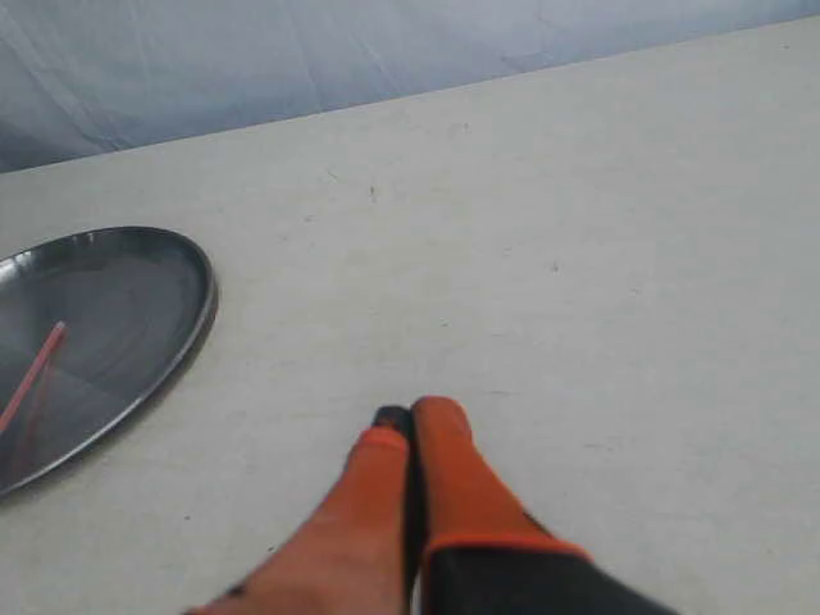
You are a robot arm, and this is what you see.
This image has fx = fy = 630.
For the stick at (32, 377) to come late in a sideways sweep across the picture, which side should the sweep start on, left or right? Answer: right
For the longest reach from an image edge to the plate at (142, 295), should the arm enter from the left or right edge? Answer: right
